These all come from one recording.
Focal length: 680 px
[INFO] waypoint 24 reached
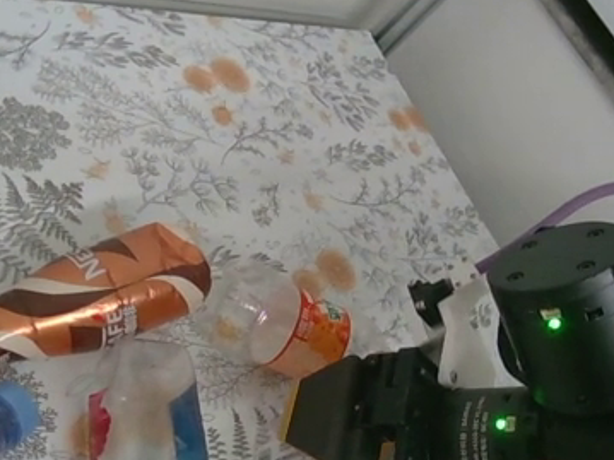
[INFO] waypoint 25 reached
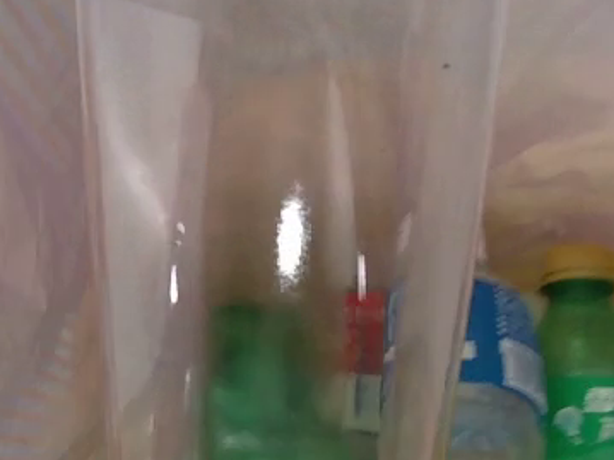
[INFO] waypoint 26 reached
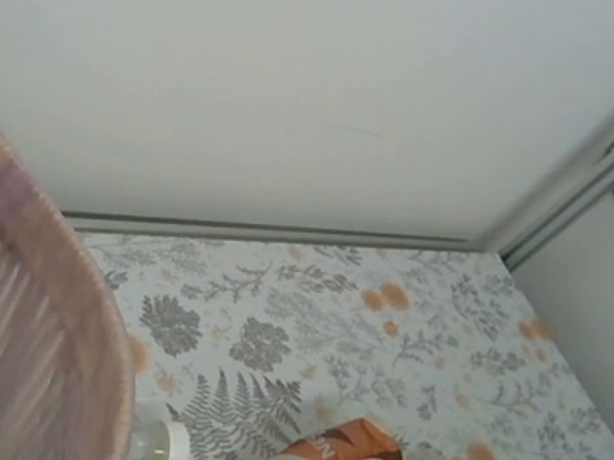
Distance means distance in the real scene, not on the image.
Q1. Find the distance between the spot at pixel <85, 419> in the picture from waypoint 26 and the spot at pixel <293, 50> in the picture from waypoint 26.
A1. 0.475 m

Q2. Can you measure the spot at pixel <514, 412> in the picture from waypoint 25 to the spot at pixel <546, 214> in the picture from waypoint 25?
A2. 0.096 m

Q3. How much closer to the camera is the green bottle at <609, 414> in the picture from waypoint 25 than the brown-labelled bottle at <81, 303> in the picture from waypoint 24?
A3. 0.086 m

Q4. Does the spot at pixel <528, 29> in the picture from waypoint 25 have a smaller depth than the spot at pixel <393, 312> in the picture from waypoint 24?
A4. Yes

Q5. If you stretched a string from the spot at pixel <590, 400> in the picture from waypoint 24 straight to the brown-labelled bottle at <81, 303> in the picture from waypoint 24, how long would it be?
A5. 0.242 m

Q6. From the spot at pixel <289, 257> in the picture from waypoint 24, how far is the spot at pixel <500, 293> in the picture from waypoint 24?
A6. 0.278 m

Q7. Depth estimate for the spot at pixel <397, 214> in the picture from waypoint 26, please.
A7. 0.910 m

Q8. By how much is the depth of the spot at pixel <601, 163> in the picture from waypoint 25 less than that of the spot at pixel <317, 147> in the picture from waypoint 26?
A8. 0.471 m

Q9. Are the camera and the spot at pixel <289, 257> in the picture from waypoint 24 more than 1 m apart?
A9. No

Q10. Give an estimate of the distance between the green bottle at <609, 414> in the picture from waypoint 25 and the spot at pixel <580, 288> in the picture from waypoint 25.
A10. 0.059 m

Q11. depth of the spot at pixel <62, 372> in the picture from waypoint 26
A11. 0.196 m

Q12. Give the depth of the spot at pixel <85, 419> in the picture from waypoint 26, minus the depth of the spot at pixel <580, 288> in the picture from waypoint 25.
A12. -0.115 m

